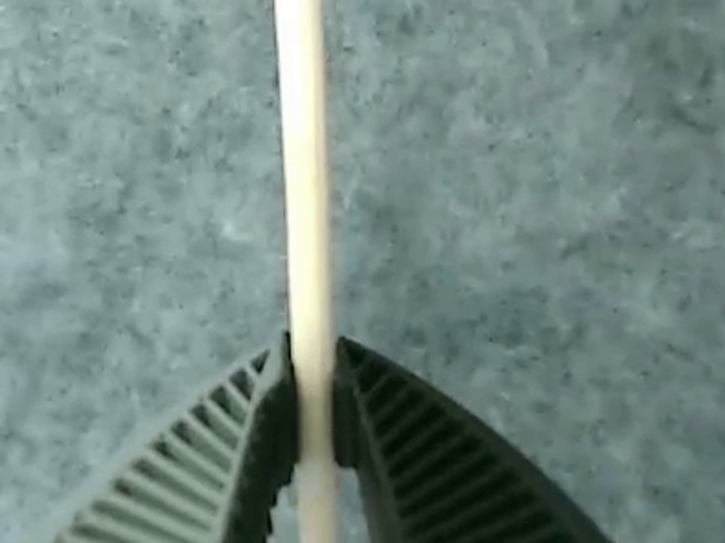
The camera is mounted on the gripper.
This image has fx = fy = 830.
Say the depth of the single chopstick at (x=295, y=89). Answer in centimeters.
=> 11.0 centimeters or so.
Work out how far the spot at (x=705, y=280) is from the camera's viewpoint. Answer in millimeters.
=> The camera is 150 millimeters from the spot at (x=705, y=280).
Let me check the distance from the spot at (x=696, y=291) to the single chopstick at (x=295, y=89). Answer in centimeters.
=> About 8.5 centimeters, straight-line.
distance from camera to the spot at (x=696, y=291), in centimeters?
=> I'd say 15.0 centimeters.
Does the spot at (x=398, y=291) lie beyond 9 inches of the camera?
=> no
